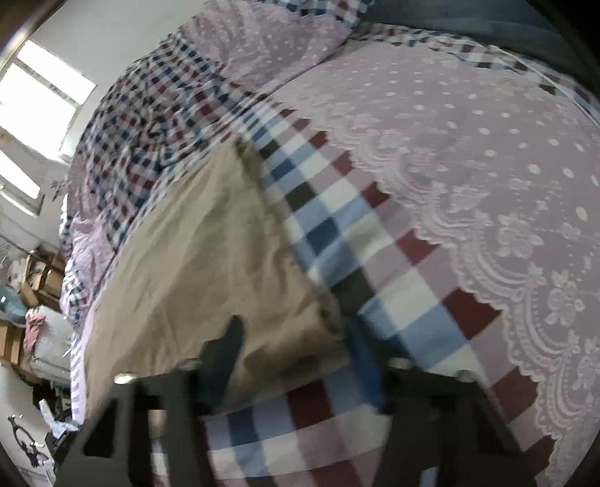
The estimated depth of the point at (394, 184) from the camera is 13.6 centimetres.
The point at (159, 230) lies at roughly 25.6 centimetres from the camera.
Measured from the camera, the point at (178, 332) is 17.8 centimetres away.
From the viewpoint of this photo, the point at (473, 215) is 9.4 centimetres away.
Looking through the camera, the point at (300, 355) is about 11.6 centimetres away.
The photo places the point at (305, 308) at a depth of 12.5 centimetres.
